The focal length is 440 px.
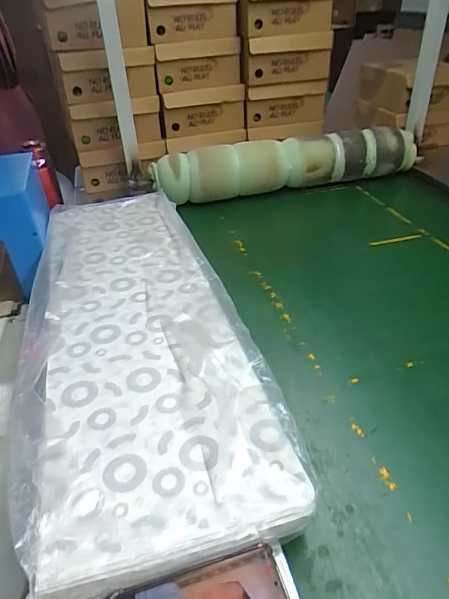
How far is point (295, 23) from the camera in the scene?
1.300m

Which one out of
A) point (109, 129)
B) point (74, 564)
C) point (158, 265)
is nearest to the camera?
point (74, 564)

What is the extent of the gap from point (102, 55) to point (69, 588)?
4.067ft

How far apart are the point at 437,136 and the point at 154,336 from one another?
133.1 cm

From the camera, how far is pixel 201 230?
3.862 ft

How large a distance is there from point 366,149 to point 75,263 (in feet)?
3.053

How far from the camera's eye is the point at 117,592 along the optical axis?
427 mm

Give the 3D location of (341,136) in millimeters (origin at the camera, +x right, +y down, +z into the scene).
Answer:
(363, -508, 1379)

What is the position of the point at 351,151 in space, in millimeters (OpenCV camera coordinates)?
(380, -442, 1329)

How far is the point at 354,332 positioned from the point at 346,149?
30.25 inches

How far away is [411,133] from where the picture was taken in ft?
4.700

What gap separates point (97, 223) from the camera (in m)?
1.046

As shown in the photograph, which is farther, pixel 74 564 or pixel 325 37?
pixel 325 37

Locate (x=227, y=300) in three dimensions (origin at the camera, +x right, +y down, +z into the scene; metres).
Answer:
(0.005, 0.002, 0.739)

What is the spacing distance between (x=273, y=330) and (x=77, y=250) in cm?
45.4

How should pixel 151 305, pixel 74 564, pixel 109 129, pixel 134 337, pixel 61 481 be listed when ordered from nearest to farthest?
pixel 74 564 < pixel 61 481 < pixel 134 337 < pixel 151 305 < pixel 109 129

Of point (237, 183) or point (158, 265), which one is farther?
point (237, 183)

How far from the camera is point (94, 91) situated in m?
1.205

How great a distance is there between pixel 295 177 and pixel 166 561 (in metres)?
1.116

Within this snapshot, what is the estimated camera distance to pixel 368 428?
622 mm

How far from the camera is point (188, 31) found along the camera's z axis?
132.5 centimetres

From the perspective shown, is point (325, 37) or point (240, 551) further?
point (325, 37)

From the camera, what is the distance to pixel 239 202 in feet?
4.250
